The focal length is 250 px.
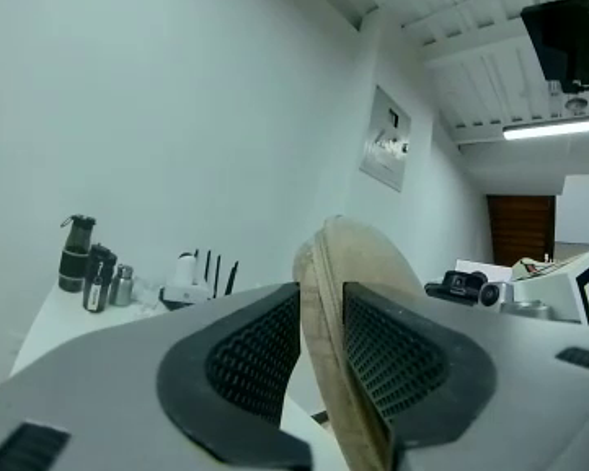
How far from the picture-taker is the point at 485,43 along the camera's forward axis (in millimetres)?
1179

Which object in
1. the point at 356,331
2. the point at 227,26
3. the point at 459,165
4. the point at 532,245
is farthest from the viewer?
the point at 532,245

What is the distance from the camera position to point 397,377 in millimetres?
86

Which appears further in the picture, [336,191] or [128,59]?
[336,191]

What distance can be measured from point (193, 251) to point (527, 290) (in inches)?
44.89

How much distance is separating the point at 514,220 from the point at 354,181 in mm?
4900

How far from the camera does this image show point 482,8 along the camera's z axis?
0.997 meters

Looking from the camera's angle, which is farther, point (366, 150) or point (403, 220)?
point (403, 220)

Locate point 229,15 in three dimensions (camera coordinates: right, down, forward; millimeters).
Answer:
(-362, -1065, 908)

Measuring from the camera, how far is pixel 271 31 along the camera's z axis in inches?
41.63

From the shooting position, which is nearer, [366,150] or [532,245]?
[366,150]

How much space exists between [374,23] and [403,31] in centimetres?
33.8

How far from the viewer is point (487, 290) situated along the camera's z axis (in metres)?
0.175

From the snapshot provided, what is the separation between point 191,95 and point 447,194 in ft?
10.345

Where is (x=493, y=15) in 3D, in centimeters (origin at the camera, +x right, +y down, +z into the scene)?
(148.6, -153.3, 100.6)

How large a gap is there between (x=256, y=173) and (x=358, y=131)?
640 mm

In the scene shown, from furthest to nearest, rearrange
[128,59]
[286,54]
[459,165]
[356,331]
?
[459,165] → [286,54] → [128,59] → [356,331]

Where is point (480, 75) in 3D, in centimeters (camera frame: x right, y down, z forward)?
(183.8, -146.7, 168.7)

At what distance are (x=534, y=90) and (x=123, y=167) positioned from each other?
3414 millimetres

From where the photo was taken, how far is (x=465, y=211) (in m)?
3.404

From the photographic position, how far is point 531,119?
203.4 cm

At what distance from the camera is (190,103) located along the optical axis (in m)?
0.944

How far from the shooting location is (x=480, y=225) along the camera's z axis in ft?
13.264
